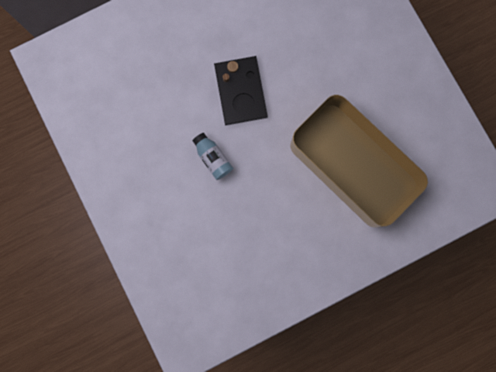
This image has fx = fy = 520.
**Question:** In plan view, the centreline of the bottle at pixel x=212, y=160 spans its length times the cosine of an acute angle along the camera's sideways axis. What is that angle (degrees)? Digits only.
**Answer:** 54

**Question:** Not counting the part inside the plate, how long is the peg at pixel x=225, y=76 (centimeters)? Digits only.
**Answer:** 1.7

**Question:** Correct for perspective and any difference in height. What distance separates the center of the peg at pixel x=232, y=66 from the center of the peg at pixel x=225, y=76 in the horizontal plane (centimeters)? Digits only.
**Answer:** 2.9

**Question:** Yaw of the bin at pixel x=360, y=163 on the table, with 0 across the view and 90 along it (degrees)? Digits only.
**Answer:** 45

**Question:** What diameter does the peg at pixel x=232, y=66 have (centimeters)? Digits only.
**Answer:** 2.2

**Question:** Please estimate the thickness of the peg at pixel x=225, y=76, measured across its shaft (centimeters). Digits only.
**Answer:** 1.3

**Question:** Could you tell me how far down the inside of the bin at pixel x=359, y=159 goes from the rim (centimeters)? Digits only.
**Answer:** 7.3

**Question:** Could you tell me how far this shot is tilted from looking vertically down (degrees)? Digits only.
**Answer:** 7

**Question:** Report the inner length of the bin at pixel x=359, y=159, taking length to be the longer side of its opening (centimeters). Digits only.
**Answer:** 25.6

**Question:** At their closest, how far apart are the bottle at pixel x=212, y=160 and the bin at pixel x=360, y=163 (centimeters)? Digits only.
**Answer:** 12.6

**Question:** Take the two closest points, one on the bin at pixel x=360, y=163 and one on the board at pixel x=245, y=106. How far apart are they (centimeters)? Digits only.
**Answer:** 6.8

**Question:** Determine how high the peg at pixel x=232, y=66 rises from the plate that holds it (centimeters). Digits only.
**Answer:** 0.9

